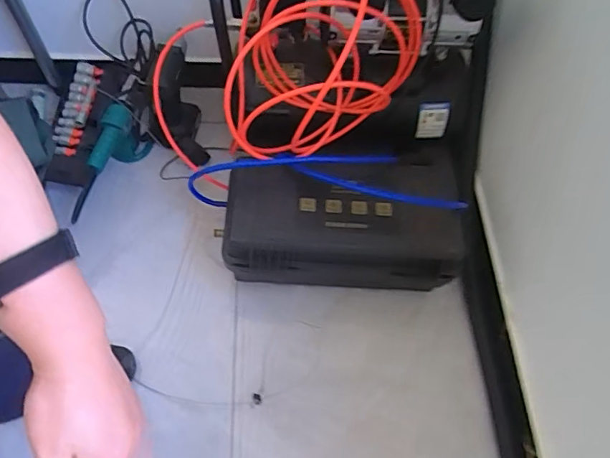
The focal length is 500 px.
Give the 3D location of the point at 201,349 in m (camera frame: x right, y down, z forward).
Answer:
(-0.185, 0.214, 0.888)

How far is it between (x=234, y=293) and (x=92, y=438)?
2.088 ft

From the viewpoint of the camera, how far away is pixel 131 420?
35.9 cm

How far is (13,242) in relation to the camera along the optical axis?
0.992 ft

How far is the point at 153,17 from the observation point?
100.3cm

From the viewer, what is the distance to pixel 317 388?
899mm

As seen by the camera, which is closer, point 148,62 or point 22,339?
point 22,339

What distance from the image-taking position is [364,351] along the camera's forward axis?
3.077 feet

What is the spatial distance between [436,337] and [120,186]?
0.71 metres

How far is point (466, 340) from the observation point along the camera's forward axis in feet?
3.16

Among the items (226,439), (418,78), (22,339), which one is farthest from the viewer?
(418,78)

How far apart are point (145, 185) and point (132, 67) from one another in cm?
24.1

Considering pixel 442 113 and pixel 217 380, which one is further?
pixel 442 113

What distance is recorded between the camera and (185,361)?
0.88m

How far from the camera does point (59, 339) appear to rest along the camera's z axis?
324 mm

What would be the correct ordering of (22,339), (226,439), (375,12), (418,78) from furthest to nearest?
(418,78) → (226,439) → (375,12) → (22,339)

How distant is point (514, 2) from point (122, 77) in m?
0.83

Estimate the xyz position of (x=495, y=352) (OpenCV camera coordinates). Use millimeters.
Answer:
(352, 228, 947)

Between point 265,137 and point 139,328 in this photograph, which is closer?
point 139,328

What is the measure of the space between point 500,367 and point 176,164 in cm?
74.9

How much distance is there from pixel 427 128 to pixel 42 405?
86.7cm

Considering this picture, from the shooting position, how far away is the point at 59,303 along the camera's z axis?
32.6 cm

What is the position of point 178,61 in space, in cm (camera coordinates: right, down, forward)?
(-25.3, -33.5, 100.0)
